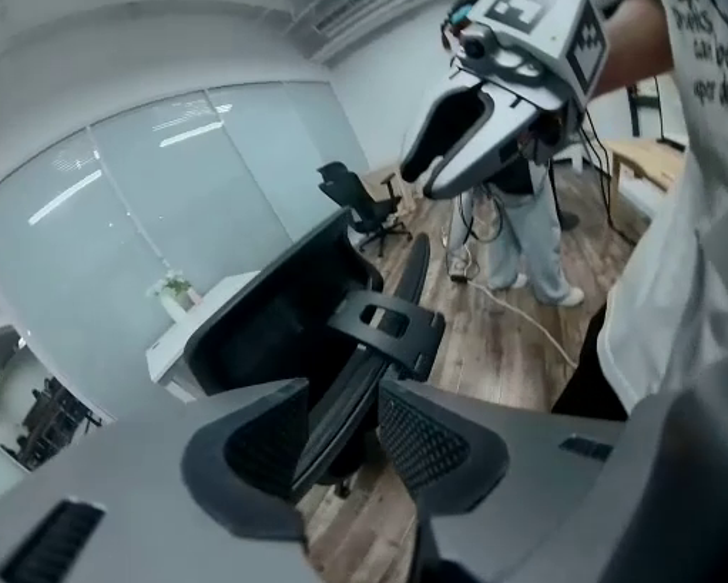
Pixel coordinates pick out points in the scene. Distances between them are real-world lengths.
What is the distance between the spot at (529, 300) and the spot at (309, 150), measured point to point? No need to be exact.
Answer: 2.6 m
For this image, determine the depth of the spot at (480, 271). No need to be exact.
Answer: 1.5 m
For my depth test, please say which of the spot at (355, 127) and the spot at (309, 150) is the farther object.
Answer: the spot at (355, 127)
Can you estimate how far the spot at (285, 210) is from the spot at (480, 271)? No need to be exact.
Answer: 1.8 m
